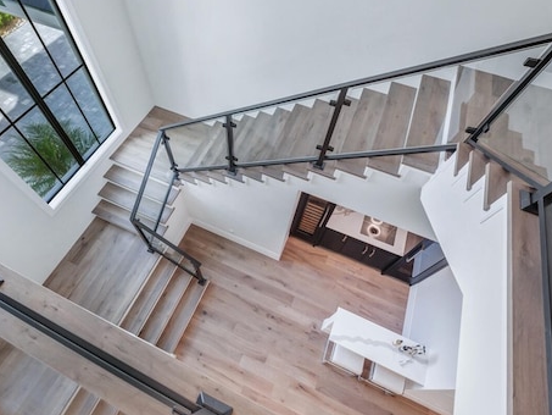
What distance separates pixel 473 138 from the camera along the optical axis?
2386 millimetres

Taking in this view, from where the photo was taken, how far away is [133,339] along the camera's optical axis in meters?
1.28

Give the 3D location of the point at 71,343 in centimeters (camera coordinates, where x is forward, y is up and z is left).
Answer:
(118, -49, 74)

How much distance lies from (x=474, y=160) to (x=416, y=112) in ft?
3.37

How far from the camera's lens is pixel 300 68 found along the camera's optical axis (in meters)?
3.68

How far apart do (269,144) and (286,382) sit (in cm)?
273

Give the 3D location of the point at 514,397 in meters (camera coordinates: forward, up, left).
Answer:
(1.43, -0.73, -0.91)

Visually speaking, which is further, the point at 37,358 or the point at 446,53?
the point at 446,53

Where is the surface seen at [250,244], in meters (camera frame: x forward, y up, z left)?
(4.84, -0.52, 0.39)

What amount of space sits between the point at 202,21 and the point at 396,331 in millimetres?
4430

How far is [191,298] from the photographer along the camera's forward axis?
432 cm

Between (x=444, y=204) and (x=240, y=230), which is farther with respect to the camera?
(x=240, y=230)

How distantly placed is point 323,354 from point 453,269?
2.38m

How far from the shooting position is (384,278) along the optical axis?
4955 mm

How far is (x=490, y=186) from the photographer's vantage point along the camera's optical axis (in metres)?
2.02

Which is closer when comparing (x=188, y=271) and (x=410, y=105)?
(x=410, y=105)

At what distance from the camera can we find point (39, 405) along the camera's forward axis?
44.6 inches

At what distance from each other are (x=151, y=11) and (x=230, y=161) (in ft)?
6.77

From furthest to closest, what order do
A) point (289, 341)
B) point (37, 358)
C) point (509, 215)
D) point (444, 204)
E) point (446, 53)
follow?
point (289, 341)
point (446, 53)
point (444, 204)
point (509, 215)
point (37, 358)

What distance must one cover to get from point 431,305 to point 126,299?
3505 mm

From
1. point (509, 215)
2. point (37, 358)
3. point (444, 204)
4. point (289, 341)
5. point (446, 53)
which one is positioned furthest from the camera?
point (289, 341)

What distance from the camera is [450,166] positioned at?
2.44m

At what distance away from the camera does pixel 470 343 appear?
6.48 feet
